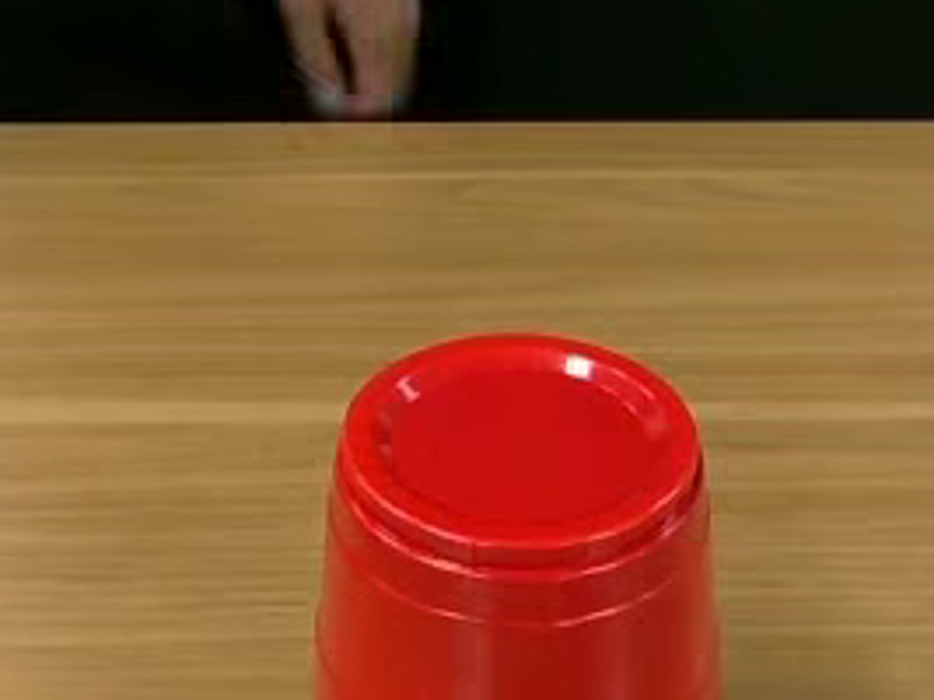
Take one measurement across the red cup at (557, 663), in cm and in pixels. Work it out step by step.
Real size: about 6.8 cm
Edge pixels: (316, 663), (715, 663)
Apparent size = 715 - 316 = 399 px
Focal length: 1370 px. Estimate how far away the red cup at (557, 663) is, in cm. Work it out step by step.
Depth = focal length * real size / apparent size = 1370 * 6.8 / 399 = 23.3 cm
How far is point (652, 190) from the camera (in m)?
0.572
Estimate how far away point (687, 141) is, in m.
0.616
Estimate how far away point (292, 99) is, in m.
0.728
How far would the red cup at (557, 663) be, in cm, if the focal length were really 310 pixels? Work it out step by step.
Depth = focal length * real size / apparent size = 310 * 6.8 / 399 = 5.3 cm
